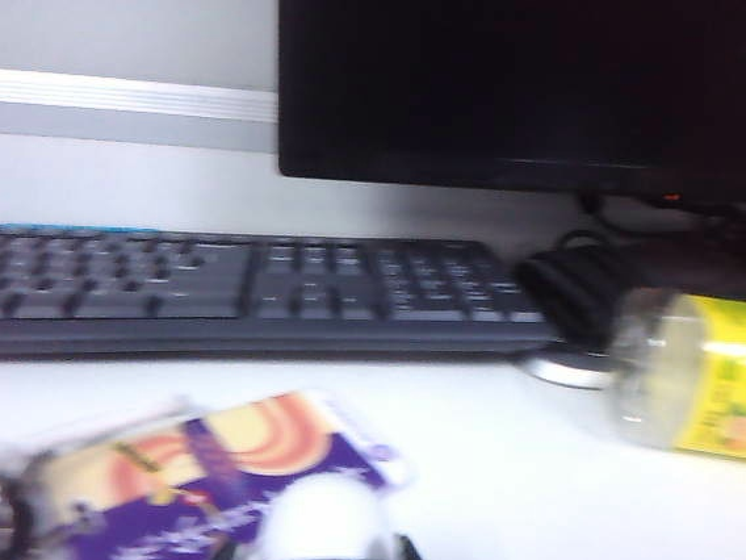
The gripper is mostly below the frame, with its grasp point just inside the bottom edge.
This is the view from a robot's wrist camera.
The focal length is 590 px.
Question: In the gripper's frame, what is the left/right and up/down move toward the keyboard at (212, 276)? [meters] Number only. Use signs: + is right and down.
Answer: [-0.078, 0.051]

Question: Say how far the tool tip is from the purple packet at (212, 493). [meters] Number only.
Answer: 0.110

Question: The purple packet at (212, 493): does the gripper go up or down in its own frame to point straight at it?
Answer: down

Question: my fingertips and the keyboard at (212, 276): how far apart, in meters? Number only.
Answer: 0.232

